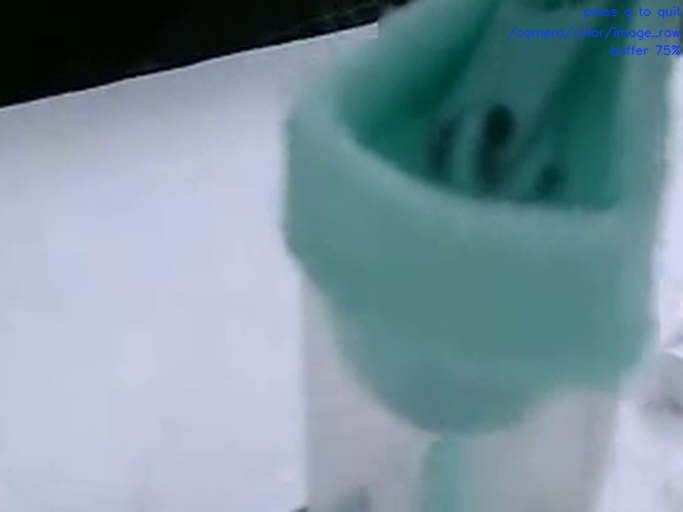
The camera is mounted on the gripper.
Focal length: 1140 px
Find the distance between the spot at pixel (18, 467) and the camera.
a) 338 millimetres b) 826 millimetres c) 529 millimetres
a) 338 millimetres
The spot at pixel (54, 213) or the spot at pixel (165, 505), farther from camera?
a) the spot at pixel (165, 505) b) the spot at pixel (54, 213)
b) the spot at pixel (54, 213)
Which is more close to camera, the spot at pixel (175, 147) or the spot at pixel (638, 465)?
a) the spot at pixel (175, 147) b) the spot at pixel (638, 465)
b) the spot at pixel (638, 465)
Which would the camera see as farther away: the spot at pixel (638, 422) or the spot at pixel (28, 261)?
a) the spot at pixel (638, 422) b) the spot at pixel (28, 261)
b) the spot at pixel (28, 261)
